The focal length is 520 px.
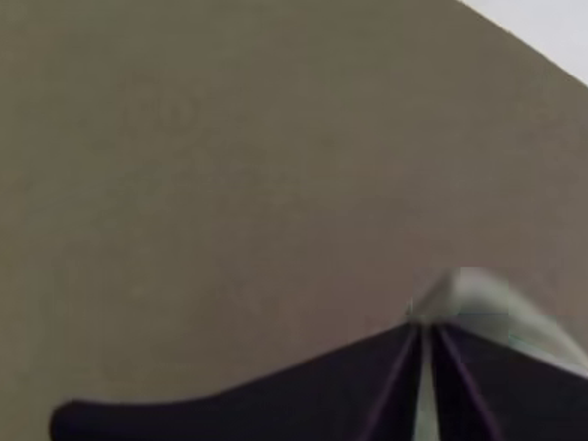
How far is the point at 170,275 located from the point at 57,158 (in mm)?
53

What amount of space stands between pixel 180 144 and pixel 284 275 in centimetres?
5.2

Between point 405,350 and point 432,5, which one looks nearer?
point 405,350

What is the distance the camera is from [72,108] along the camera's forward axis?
0.16m

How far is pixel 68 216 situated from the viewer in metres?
0.15

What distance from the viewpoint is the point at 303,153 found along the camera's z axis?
6.52 inches

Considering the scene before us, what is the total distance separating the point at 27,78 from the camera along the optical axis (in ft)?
0.52

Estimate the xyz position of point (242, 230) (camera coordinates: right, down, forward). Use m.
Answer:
(-0.016, 0.003, 0.159)

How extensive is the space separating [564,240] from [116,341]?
0.16 metres

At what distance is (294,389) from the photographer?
2.58 inches

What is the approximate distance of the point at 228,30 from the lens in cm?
17.0

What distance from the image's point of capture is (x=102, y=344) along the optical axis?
14.8 centimetres

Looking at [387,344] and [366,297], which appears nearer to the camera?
[387,344]

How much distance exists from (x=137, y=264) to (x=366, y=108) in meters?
0.09

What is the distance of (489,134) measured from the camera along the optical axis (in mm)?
175

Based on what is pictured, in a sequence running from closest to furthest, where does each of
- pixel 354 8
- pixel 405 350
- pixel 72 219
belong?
pixel 405 350
pixel 72 219
pixel 354 8

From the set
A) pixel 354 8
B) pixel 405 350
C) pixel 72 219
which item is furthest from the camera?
pixel 354 8

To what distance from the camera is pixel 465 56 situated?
180mm

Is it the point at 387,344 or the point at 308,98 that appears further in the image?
the point at 308,98

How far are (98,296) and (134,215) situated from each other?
0.03 metres

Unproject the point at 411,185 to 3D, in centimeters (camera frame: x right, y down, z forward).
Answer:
(3.9, -1.2, 16.8)

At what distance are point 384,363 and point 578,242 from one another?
0.441 feet

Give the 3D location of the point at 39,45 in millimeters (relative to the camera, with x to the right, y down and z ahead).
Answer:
(-93, -58, 160)
